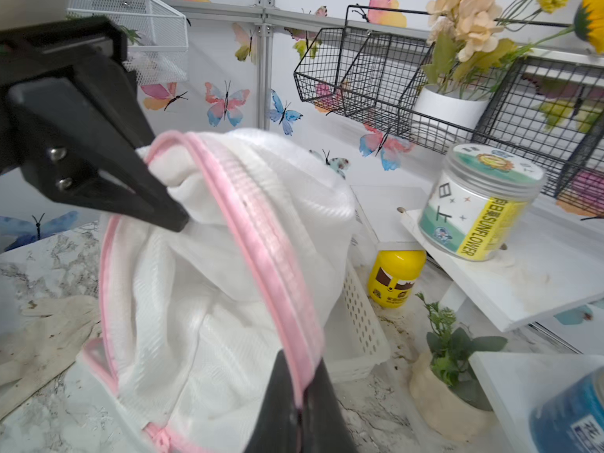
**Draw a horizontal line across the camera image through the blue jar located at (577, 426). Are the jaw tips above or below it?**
above

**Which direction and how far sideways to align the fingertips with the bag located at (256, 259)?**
0.4 in left

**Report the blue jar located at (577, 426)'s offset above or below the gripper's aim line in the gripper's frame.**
4.7 in down

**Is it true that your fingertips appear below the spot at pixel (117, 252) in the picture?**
yes

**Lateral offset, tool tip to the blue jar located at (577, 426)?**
7.9 in right

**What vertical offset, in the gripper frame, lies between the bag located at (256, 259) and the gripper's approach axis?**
1.7 in up

